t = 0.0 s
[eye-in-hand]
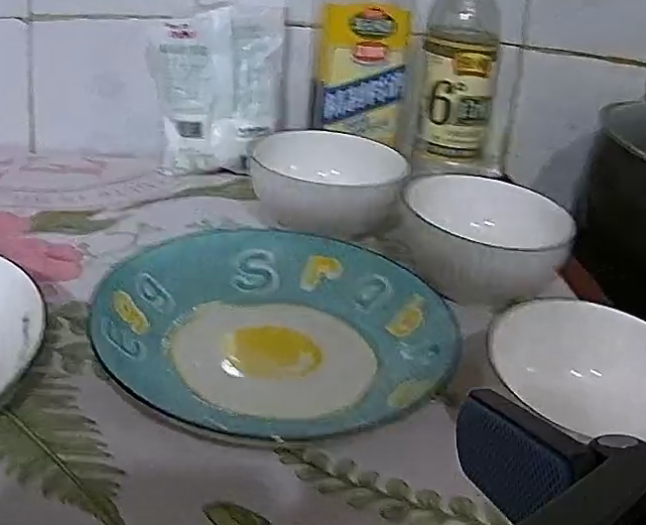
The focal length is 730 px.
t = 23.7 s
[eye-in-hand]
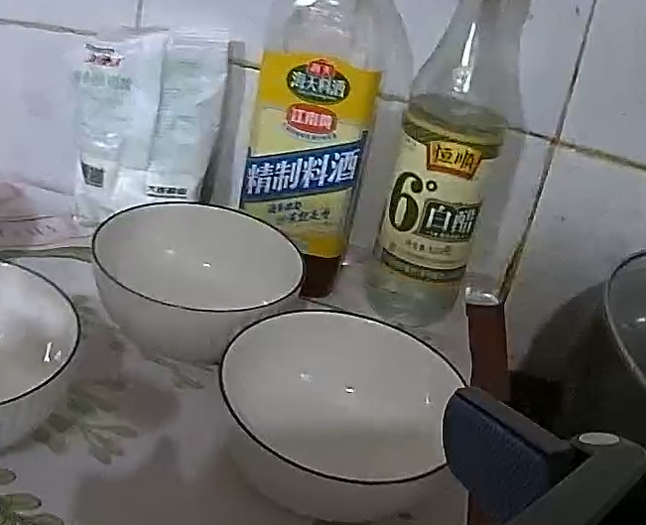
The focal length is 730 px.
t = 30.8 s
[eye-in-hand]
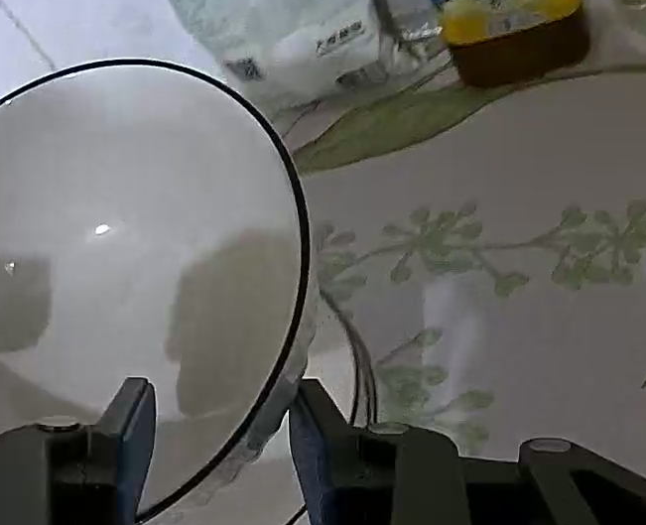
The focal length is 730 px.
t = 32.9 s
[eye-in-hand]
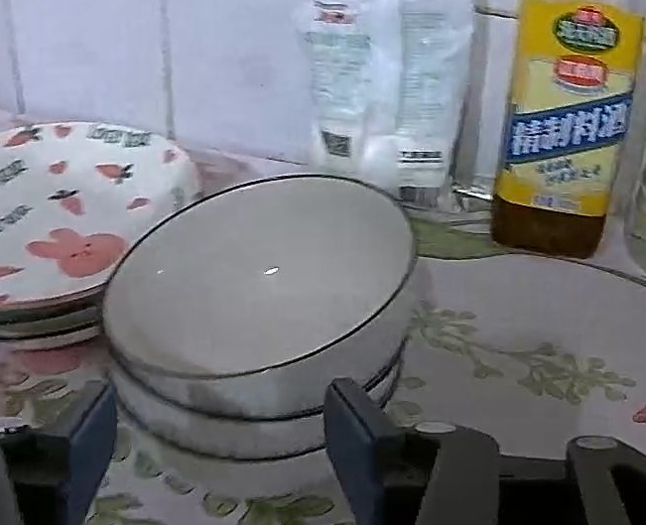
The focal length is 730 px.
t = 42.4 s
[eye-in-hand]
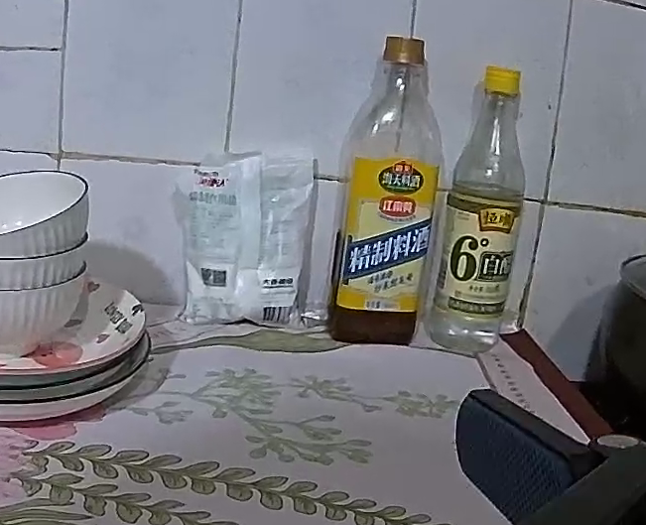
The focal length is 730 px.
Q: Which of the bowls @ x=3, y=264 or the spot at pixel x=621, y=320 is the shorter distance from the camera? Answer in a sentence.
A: Of the bowls @ x=3, y=264 and the spot at pixel x=621, y=320, nearest the camera position is the bowls @ x=3, y=264.
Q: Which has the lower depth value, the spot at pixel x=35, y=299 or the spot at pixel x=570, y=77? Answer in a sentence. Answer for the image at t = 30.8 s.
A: Out of the spot at pixel x=35, y=299 and the spot at pixel x=570, y=77, closest to the camera is the spot at pixel x=35, y=299.
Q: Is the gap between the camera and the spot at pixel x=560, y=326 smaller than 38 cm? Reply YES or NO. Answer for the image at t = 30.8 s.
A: YES
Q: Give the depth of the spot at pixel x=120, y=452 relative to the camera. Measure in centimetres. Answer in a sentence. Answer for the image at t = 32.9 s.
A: The depth of the spot at pixel x=120, y=452 is 31.9 cm.
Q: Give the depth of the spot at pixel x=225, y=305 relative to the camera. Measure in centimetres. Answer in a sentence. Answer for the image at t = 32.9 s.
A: The spot at pixel x=225, y=305 appears at a camera distance of 29.7 cm.
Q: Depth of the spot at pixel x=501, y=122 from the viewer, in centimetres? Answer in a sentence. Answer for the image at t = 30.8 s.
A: The camera sees the spot at pixel x=501, y=122 at a depth of 35.1 cm.
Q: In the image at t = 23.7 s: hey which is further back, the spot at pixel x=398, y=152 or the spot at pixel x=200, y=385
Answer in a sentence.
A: Out of the spot at pixel x=398, y=152 and the spot at pixel x=200, y=385, the one further from the camera is the spot at pixel x=398, y=152.
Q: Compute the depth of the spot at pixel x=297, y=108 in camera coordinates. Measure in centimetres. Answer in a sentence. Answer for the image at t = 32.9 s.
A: The spot at pixel x=297, y=108 sits 53.0 cm from the camera.
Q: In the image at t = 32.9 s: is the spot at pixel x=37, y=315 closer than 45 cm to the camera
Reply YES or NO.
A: YES
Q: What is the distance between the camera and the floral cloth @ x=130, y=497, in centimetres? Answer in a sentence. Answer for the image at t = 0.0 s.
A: The floral cloth @ x=130, y=497 appears at a camera distance of 30.9 cm.
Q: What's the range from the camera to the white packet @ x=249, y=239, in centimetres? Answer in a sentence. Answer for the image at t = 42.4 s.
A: The white packet @ x=249, y=239 sits 62.8 cm from the camera.
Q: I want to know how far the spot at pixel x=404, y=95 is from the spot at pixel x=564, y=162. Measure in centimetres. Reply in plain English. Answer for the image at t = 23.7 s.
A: Straight-line distance, the spot at pixel x=404, y=95 to the spot at pixel x=564, y=162: 12.1 cm.
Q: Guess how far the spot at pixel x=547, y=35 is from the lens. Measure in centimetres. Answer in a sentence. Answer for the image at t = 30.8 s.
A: Looking through the camera, the spot at pixel x=547, y=35 is about 33.9 cm away.
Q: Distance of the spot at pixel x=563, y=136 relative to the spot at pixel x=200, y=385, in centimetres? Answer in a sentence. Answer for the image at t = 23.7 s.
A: As the crow flies, the spot at pixel x=200, y=385 to the spot at pixel x=563, y=136 is 29.0 cm.
